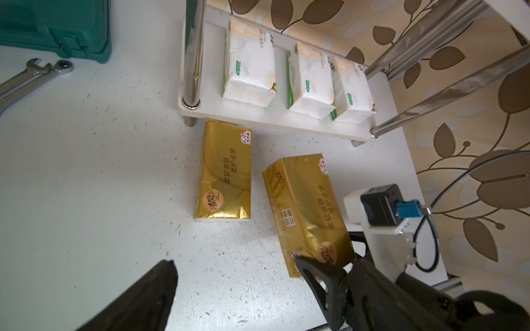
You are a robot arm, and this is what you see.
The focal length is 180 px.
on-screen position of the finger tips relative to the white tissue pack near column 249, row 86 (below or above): below
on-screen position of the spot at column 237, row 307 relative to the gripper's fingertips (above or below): below
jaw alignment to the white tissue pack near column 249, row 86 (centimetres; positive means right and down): -2.5, -5.7
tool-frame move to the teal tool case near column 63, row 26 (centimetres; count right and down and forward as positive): -30.0, -13.6, 27.2
